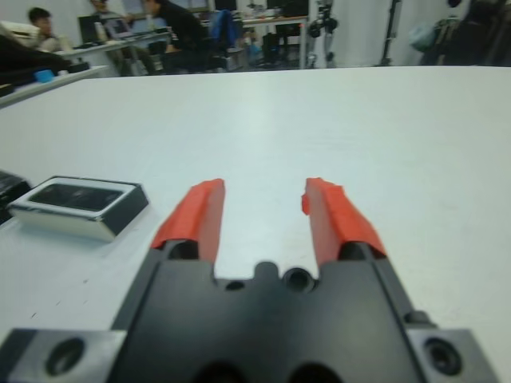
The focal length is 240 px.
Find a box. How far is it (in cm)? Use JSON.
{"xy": [48, 219], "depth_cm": 18.6}
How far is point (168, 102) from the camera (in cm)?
46.4
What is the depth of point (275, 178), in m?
0.228
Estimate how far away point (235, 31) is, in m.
2.182
